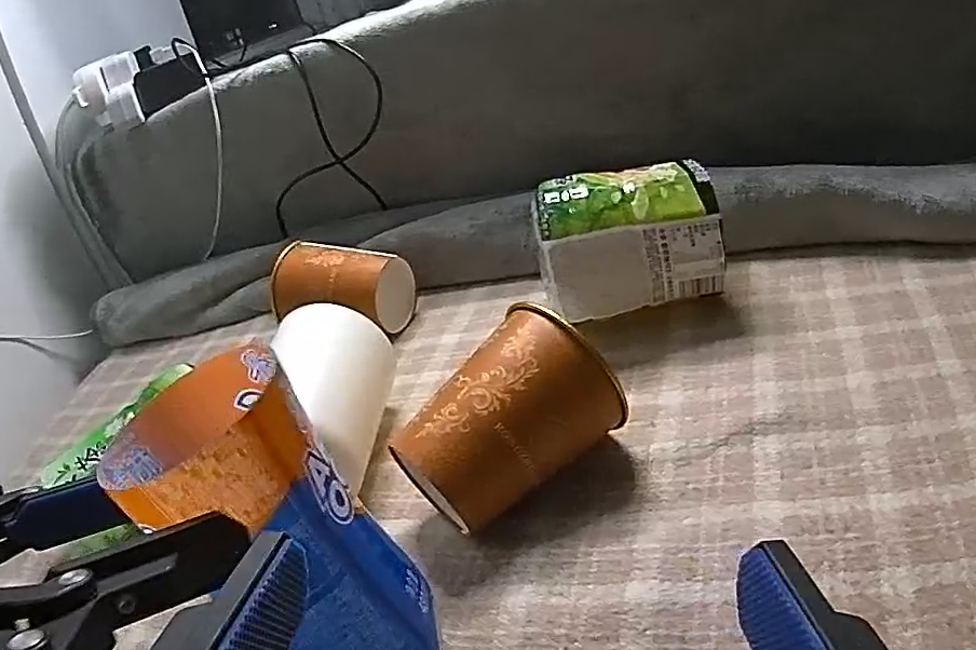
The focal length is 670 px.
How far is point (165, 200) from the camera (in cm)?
54.8
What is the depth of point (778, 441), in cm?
27.0
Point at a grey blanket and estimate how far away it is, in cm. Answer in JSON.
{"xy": [772, 206], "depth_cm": 37.3}
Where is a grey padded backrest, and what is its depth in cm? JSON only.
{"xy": [832, 45], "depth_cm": 35.0}
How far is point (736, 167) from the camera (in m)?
0.418
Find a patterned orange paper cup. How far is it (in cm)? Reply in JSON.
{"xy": [532, 396], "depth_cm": 26.0}
